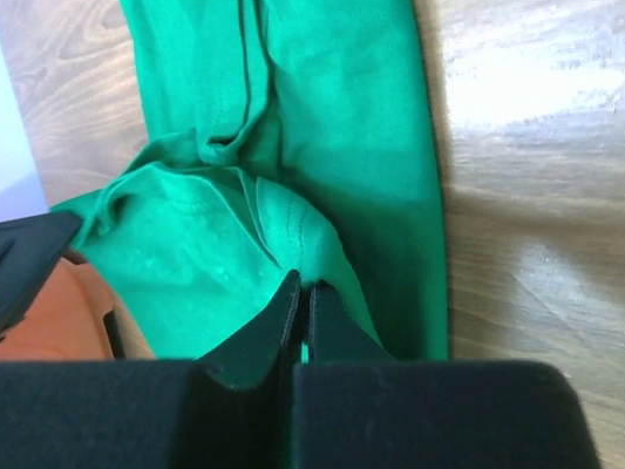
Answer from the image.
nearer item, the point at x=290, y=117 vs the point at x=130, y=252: the point at x=290, y=117
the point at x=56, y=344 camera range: 0.489m
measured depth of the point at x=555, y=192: 0.137m
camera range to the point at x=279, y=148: 0.213m
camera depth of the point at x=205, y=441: 0.041m
